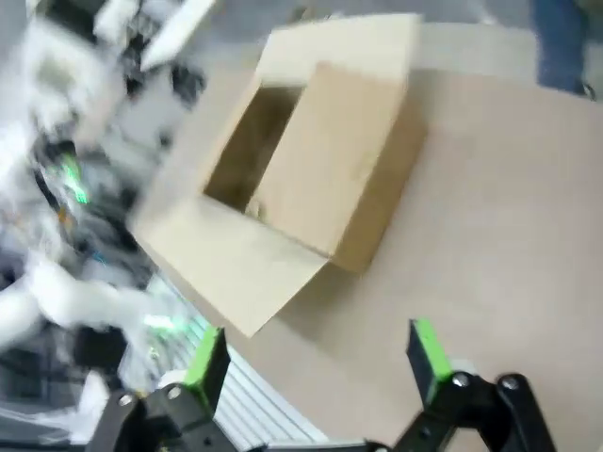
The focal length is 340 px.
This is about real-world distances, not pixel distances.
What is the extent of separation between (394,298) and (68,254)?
2415 millimetres

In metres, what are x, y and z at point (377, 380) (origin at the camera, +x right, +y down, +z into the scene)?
(0.098, 0.192, 0.412)

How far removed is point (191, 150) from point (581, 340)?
91.2 centimetres

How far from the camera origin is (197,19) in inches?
52.33

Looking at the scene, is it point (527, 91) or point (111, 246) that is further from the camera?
point (111, 246)

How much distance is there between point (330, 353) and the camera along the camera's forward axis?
0.463m

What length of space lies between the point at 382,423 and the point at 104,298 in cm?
69.4

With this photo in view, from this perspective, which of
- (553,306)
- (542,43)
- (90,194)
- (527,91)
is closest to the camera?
(553,306)

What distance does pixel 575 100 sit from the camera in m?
0.345

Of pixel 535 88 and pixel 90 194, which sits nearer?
pixel 535 88

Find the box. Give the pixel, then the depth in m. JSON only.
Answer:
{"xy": [320, 169], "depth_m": 0.416}

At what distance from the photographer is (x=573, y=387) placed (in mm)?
269

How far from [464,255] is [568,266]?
5.47 inches

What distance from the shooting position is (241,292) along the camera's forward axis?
0.410m

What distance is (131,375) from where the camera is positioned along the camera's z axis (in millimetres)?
957

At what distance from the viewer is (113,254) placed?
219.7 centimetres

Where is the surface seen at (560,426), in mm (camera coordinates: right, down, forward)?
(295, 219, 261)

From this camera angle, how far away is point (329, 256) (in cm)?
40.1
